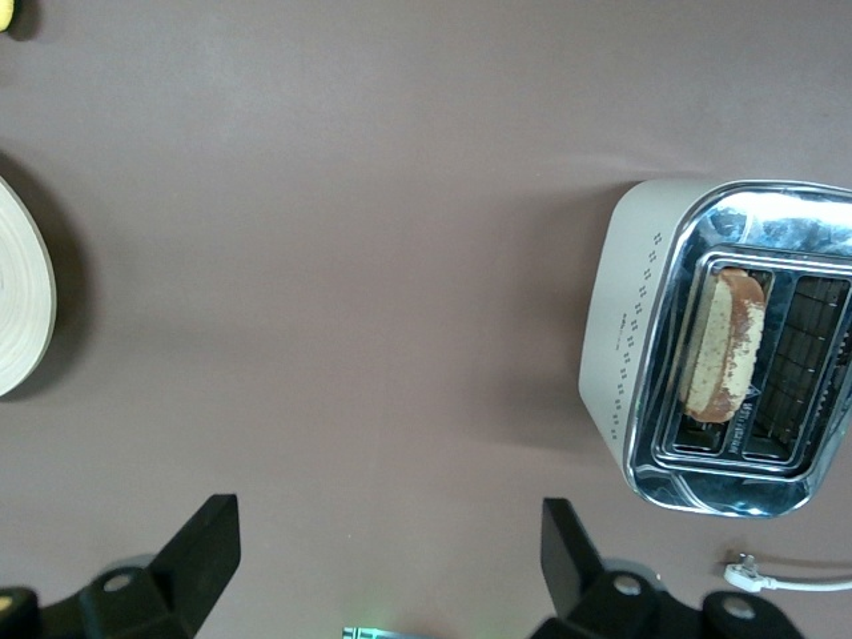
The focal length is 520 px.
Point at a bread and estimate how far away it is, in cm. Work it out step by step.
Location: (732, 306)
Edges: (707, 421), (741, 271)
Apparent size = sqrt((741 - 707)^2 + (421 - 271)^2) = 154 px
Actual size: about 10.2 cm
Distance from the camera = focal length * actual size / apparent size = 520 * 10.2 / 154 = 34.4 cm
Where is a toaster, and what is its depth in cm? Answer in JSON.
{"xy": [759, 462], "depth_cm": 38.5}
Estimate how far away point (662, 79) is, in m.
0.473
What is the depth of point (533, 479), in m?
0.589
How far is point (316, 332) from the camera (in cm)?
55.3
